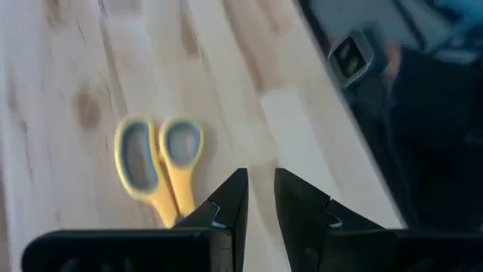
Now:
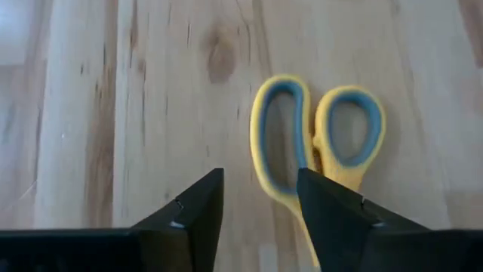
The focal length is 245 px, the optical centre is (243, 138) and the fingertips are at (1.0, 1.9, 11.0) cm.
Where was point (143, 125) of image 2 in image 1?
[29, 167]
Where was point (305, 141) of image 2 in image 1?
[153, 157]
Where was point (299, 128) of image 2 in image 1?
[149, 149]
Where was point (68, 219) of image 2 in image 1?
out of view
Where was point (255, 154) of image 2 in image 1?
[120, 170]
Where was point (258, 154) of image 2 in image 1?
[122, 170]
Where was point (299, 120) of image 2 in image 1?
[148, 144]
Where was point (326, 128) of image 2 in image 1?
[166, 147]
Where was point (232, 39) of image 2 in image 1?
[97, 97]
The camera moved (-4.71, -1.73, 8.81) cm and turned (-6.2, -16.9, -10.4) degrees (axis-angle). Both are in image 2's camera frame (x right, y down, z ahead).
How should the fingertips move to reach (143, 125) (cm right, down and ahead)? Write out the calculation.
Same point in image 1: (29, 167)
Lens distortion: small, but the shift is too small to rely on once the turn is undone
Estimated depth ≈ 14.6 cm
Right of the camera = (x − centre x) × depth / focal length = (143 − 243) × 14.6 / 245 = -6.0 cm
Down from the camera = (y − centre y) × depth / focal length = (125 − 138) × 14.6 / 245 = -0.8 cm
From the fingertips = (right, down, depth) − fingertips = (-6.0, -0.8, 14.6) − (1.0, 1.9, 11.0) = (-7.0, -2.7, 3.6) cm
Between the fingers? no
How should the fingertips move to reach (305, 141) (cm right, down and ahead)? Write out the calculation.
Same point in image 1: (153, 157)
Lens distortion: small
With the camera's turn undone = (153, 157) rotated by (6.2, 16.9, 10.4) degrees = (229, 121)
Shift in x = 229 − 305 = -76 px
Pixels from centre = 229 − 243 = -14 px
Depth = (focal length × move right − pixels from centre × move ahead) / shift = (245 × (-4.71) − (-14) × 8.81) / (-76) = (-1153.95 − (-123.34)) / (-76) = -1030.61 / (-76) = 13.6 cm
Right of the camera = (x − centre x) × depth / focal length = (305 − 243) × 13.6 / 245 = 3.4 cm
Down from the camera = (y − centre y) × depth / focal length = (141 − 138) × 13.6 / 245 = 0.2 cm
From the fingertips = (right, down, depth) − fingertips = (3.4, 0.2, 13.6) − (1.0, 1.9, 11.0) = (2.4, -1.7, 2.6) cm
Between the fingers? no
